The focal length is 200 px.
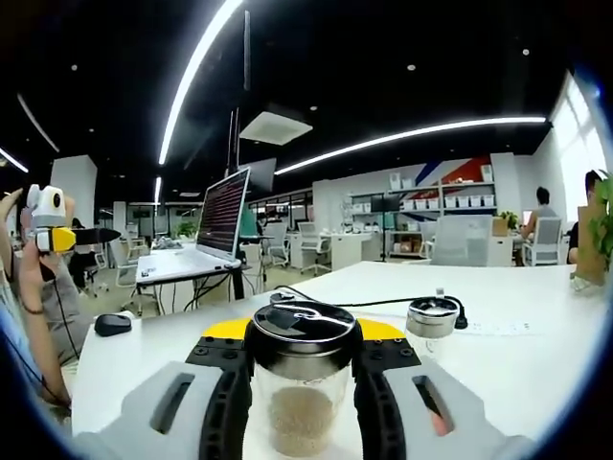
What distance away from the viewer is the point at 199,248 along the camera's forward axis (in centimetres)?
65.6

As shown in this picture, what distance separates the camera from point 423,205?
163.52 inches

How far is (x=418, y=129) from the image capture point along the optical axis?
2712 mm

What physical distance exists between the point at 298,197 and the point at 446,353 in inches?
212.76

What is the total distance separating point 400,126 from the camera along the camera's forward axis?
3.06 m

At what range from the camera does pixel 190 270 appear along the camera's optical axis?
397mm

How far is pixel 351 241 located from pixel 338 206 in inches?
81.66

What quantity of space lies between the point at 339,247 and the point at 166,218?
379.5 cm

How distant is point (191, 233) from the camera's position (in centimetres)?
259.7

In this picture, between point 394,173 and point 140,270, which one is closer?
point 140,270

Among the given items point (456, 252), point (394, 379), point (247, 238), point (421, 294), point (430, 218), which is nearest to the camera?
point (394, 379)

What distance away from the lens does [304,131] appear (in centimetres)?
299.9

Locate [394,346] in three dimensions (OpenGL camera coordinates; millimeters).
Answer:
(40, -52, -73)

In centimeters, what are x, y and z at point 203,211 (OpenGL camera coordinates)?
(-38.7, 7.0, -70.6)

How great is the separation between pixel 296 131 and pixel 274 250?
190.4 centimetres

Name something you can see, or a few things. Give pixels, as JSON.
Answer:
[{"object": "mouse", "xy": [113, 324]}, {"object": "glass seasoning bottle", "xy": [300, 417]}]

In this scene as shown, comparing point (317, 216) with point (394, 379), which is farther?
point (317, 216)

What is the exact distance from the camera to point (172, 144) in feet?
9.83
